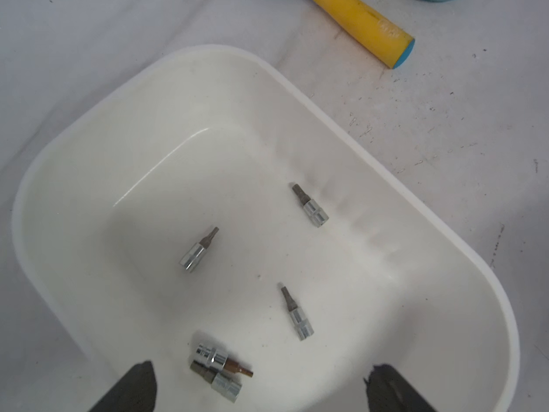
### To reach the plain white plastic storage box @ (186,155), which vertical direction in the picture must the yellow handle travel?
Down.

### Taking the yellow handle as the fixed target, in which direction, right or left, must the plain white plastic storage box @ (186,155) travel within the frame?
Right.

